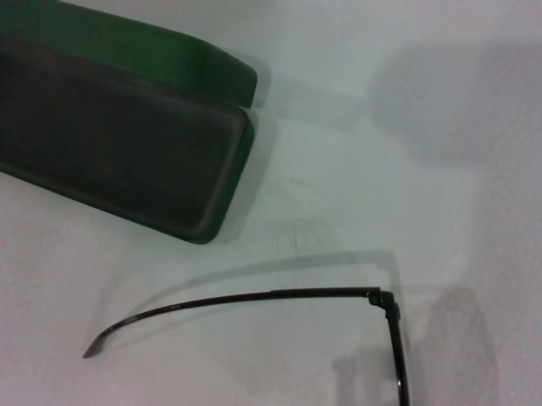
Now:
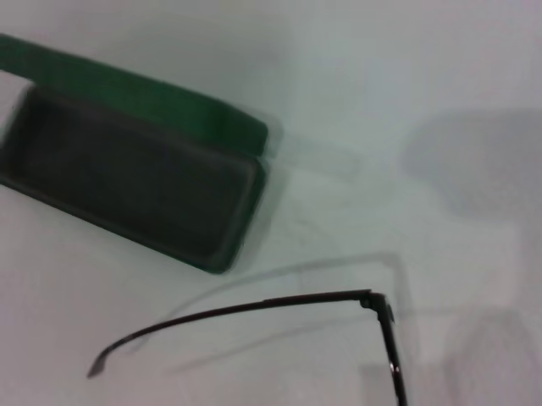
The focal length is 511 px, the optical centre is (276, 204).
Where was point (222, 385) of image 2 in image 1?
[216, 365]
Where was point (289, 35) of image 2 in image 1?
out of view
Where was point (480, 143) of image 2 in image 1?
[498, 82]
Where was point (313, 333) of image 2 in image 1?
[315, 304]
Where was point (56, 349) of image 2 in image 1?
[26, 333]
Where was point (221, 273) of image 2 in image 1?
[207, 243]
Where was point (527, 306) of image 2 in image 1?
out of view
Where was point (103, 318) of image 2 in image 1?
[76, 296]
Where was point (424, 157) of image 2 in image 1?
[434, 101]
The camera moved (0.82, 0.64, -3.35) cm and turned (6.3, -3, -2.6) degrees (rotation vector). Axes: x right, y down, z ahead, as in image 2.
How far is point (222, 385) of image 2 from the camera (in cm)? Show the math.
Match in image 1: (216, 365)
Lens distortion: small
Corrected for the turn = (216, 365) rotated by (-6.3, 3, 2.6) degrees = (232, 426)
Shift in y = 426 − 385 = 41 px
Pixels from centre = 426 − 204 = 222 px
Depth = (focal length × move down − pixels from centre × move ahead) / shift = (511 × 0.64 − 222 × (-3.35)) / 41 = (327.04 − (-743.7)) / 41 = 1070.74 / 41 = 26.1 cm
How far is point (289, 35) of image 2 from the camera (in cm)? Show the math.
Match in image 1: out of view, so can't triangulate
Estimated depth ≈ 30.6 cm
